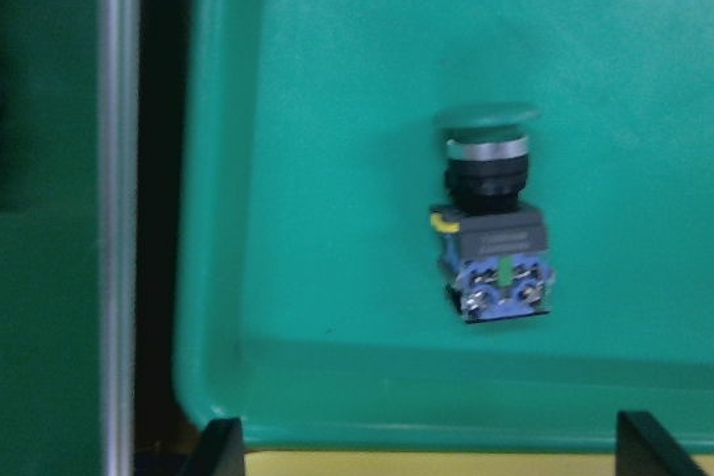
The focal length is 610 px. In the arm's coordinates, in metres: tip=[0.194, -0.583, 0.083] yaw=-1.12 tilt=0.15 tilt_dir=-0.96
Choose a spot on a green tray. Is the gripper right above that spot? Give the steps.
Green tray: pixel (356, 13)
Spot straight below the gripper: (378, 333)
Gap right in the picture ≈ -0.007 m
Gap up in the picture ≈ 0.123 m
Picture right, in the arm's axes = (cos(yaw), sin(yaw)) = (cos(-1.12), sin(-1.12)) = (0.436, -0.900)
Picture up, in the arm's axes = (-sin(yaw), cos(yaw)) = (0.900, 0.436)
Move = gap right × picture right + gap up × picture up = -0.007 × (0.436, -0.900) + 0.123 × (0.900, 0.436) = (0.108, 0.060) m
Target = tip + move = (0.194, -0.583) + (0.108, 0.060) = (0.302, -0.523) m
Distance to move = √(0.108² + 0.060²) = 0.124 m
Lined up (within 0.02 m)? 0.124 ≥ 0.02, so no
